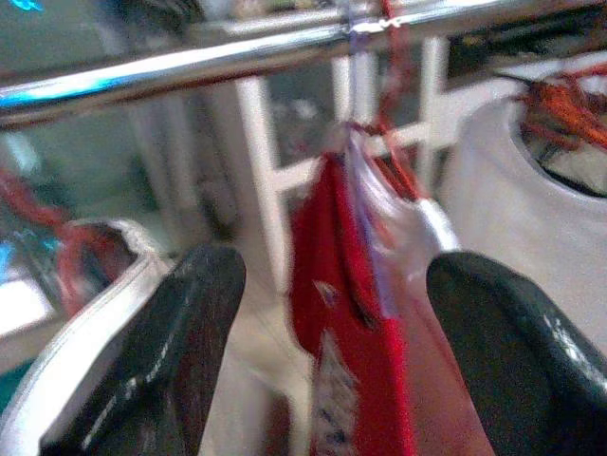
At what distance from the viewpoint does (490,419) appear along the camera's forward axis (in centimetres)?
7.8

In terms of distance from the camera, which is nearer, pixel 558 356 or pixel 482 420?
pixel 558 356

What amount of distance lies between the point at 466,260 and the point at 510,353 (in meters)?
0.025

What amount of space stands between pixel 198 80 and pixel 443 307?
15.5 cm

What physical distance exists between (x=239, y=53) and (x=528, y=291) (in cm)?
17.3

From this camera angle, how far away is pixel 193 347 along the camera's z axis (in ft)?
0.216

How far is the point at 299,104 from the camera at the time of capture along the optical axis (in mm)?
1002

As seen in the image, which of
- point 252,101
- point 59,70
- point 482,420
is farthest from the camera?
point 252,101

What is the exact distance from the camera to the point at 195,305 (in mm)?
71

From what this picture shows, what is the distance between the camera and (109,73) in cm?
17.1

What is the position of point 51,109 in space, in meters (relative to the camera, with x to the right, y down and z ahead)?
(-0.110, -0.051, 0.165)

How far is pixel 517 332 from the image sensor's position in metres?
0.067

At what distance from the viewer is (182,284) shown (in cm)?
7.3

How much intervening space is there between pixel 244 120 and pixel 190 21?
0.237m

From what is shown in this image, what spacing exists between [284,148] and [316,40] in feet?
2.749

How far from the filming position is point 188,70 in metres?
0.184

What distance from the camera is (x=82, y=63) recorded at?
170 mm

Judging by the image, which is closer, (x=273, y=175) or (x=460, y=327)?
(x=460, y=327)

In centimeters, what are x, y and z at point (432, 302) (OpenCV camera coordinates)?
(3.5, 2.1, 10.6)

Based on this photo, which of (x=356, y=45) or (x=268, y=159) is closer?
(x=356, y=45)

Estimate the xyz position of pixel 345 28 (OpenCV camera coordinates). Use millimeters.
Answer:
(21, -107, 205)

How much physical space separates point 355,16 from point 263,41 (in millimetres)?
52

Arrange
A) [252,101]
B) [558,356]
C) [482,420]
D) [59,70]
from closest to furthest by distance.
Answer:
[558,356], [482,420], [59,70], [252,101]
